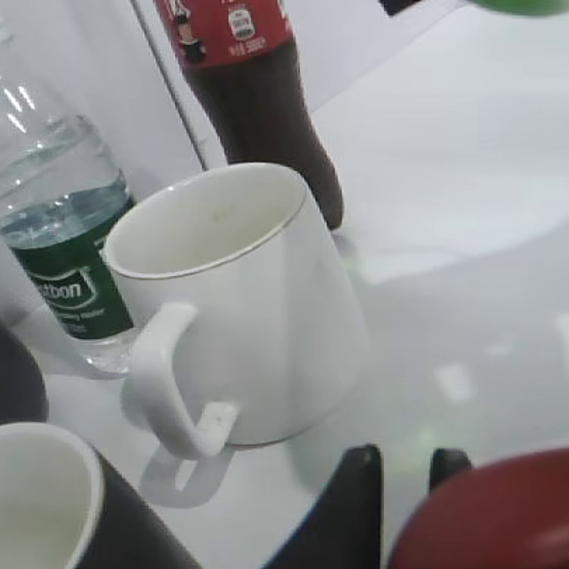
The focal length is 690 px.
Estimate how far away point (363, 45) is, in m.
0.562
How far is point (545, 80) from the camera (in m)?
0.485
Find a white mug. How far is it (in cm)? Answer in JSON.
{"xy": [241, 300], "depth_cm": 23.6}
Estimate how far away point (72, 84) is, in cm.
37.9
